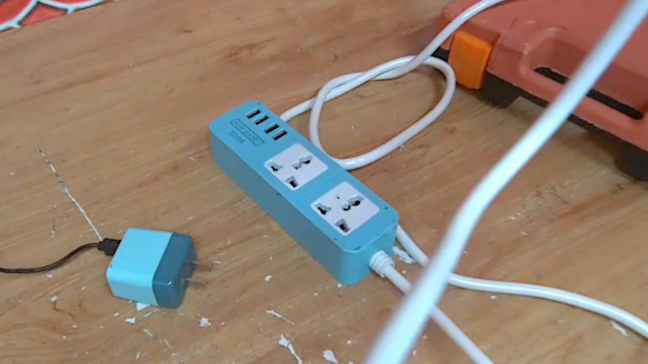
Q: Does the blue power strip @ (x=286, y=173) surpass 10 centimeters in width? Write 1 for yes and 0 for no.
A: 0
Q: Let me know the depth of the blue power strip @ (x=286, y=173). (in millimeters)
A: 384
